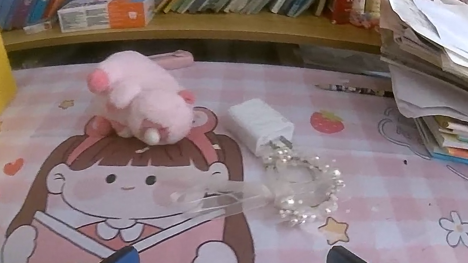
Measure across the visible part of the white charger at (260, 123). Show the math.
Actual span: about 4.6 cm
Endpoints: (242, 143), (274, 109)
Apparent span = sqrt((274 - 242)^2 + (143 - 109)^2) = 47 px
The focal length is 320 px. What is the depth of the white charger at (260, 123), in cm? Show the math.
Depth = focal length * actual span / apparent span = 320 * 4.6 / 47 = 31.3 cm
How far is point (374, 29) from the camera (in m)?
0.450
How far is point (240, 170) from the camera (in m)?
0.284
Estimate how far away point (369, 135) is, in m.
0.326
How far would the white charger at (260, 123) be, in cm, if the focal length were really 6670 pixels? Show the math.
Depth = focal length * actual span / apparent span = 6670 * 4.6 / 47 = 652.8 cm
